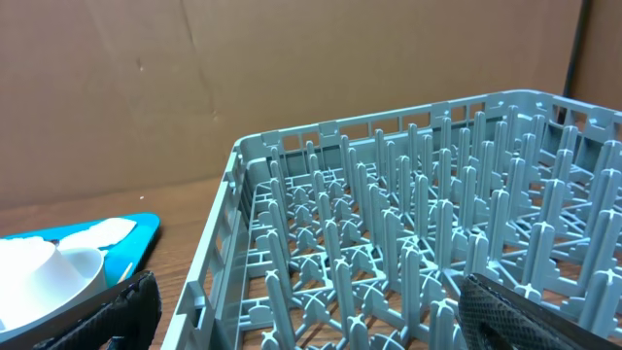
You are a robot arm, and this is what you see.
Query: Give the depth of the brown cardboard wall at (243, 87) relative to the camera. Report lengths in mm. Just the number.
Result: 573
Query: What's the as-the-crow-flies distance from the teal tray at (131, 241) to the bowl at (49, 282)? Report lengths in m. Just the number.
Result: 0.151
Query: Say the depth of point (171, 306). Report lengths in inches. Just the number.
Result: 13.6
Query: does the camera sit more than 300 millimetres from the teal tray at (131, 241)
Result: yes
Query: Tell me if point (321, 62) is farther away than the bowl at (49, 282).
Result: yes
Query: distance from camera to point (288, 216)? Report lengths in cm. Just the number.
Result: 44.9
